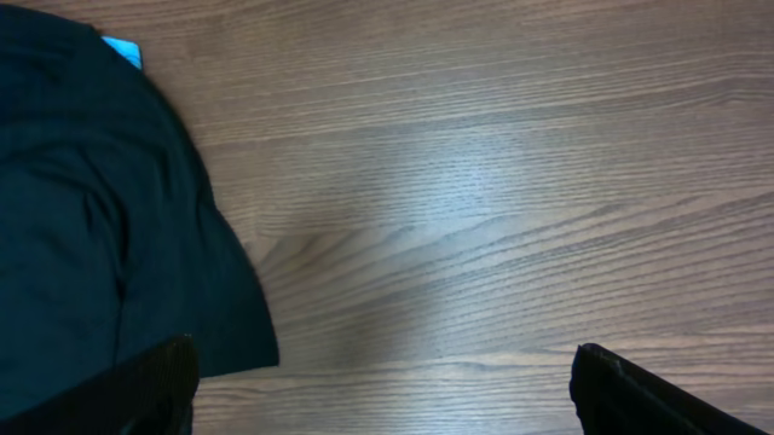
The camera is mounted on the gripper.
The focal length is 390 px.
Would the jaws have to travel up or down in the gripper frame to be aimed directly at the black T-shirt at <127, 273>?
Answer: It's down in the gripper's frame.
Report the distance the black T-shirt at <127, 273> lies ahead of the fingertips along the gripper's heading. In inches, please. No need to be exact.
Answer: Looks like 8 in.
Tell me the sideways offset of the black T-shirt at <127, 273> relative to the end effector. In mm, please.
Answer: Estimate: 223 mm to the left.
